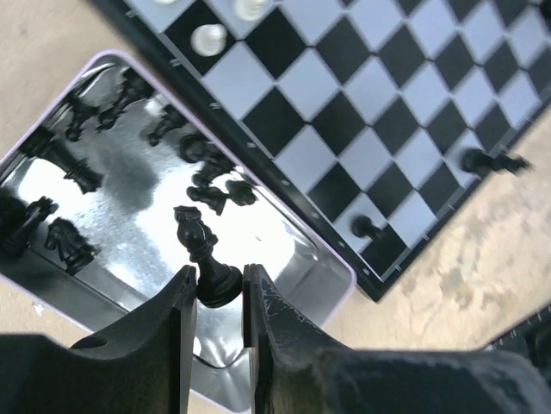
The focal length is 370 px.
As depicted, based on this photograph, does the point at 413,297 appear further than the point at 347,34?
Yes

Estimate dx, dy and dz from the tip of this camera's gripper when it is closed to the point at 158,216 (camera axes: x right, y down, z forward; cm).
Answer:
(-5.3, -2.0, 7.8)

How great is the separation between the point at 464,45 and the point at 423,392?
29.5cm

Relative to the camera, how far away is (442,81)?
26.8cm

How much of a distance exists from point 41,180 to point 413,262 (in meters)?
0.26

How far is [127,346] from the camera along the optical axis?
0.07m

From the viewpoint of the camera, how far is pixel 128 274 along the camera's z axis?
0.22 metres

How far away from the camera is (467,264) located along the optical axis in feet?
1.11

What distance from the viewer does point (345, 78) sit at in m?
0.24

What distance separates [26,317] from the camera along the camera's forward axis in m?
0.21

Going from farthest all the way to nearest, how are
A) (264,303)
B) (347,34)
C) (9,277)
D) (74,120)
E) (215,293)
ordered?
(347,34) > (74,120) > (9,277) > (215,293) > (264,303)

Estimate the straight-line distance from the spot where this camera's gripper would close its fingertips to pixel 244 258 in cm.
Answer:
10.6

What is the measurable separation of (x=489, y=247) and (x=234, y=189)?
0.25m

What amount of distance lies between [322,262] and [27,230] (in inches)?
7.22

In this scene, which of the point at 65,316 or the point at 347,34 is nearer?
the point at 65,316

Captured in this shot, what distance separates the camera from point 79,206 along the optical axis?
0.675 feet

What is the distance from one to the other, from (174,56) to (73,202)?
10.0 centimetres

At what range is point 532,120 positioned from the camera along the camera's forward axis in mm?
309

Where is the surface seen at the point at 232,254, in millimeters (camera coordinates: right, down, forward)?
(-29, 32, 249)

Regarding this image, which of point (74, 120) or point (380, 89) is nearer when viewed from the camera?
point (74, 120)

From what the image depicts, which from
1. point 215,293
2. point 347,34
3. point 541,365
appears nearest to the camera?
point 215,293

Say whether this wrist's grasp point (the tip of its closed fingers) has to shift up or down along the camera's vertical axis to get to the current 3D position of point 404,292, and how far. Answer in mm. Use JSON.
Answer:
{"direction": "down", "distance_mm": 45}

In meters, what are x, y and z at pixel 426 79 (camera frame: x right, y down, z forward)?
(0.103, -0.087, 0.263)

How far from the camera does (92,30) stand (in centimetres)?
19.4

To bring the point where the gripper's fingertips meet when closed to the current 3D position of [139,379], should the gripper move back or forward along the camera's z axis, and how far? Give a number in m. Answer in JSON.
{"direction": "back", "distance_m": 0.098}

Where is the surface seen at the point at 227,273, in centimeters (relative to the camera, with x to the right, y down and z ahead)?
(-1.8, 2.5, 13.6)

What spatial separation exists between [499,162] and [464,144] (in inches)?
1.13
